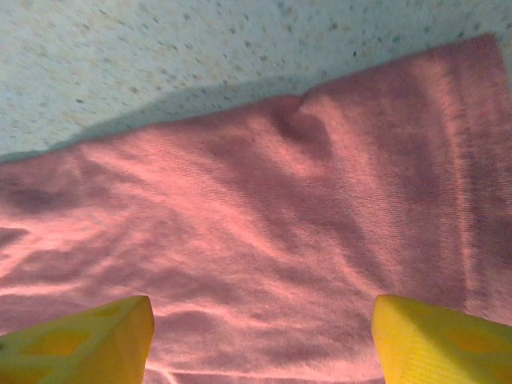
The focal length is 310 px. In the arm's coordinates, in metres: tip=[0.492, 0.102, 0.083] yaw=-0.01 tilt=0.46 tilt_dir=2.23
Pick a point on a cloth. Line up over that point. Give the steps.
Cloth: pixel (264, 217)
Where the gripper would land: (297, 255)
Offset right in the image ≈ -0.016 m
Offset up in the image ≈ 0.019 m
Image right, in the arm's axes = (cos(yaw), sin(yaw)) = (cos(-0.01), sin(-0.01)) = (1.000, -0.010)
Image up, in the arm's axes = (-sin(yaw), cos(yaw)) = (0.010, 1.000)
Move = offset right × image right + offset up × image up = -0.016 × (1.000, -0.010) + 0.019 × (0.010, 1.000) = (-0.016, 0.019) m
New position = tip + move = (0.492, 0.102) + (-0.016, 0.019) = (0.476, 0.121) m
Distance to move = √((-0.016)² + 0.019²) = 0.025 m
Lined up to begin with (within 0.02 m)? 0.025 ≥ 0.02, so no
